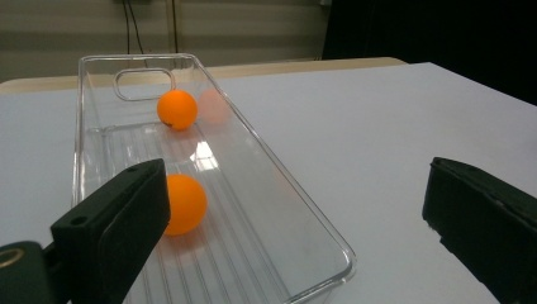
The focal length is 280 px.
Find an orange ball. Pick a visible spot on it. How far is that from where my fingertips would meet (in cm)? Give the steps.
Where the fingertips would meet: pixel (292, 170), depth ~ 11.4 cm
Orange ball: pixel (176, 105), depth ~ 27.0 cm
Forward = object depth - fingertip depth = 27.0 - 11.4 = 15.6 cm
Right of the fingertips ~ -10.0 cm
Down from the fingertips ~ -5.3 cm
Total distance = sqrt(forward**2 + right**2 + down**2) = sqrt(15.6**2 + (-10.0)**2 + (-5.3)**2) = 19.3 cm
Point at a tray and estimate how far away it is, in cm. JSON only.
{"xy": [265, 253], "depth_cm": 19.1}
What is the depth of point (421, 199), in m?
0.257
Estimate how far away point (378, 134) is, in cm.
34.5
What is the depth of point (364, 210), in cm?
23.7
